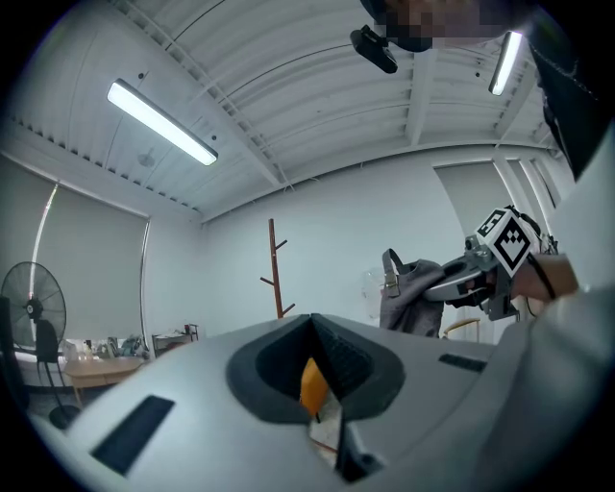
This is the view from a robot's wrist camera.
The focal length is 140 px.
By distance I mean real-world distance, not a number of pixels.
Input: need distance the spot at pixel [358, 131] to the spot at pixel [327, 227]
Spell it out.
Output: One hundred twenty-eight centimetres.
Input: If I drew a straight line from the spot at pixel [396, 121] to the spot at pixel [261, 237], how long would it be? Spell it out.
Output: Two hundred forty-one centimetres.
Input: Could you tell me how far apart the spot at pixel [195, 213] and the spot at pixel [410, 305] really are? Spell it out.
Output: Three hundred forty-one centimetres.
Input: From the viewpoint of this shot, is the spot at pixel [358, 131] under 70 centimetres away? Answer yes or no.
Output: No.
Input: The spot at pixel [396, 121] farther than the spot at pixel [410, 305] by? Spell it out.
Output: One hundred seven centimetres.
